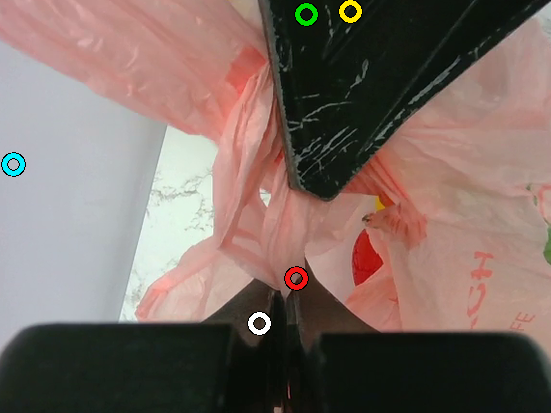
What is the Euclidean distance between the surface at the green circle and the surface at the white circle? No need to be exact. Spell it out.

two inches

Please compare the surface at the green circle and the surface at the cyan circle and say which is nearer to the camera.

the surface at the green circle

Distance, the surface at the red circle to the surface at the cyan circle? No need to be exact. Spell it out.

nineteen inches

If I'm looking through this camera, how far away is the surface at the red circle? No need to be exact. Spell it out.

four inches

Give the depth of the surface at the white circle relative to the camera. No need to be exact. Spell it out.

three inches

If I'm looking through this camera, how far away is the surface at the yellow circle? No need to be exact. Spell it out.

three inches

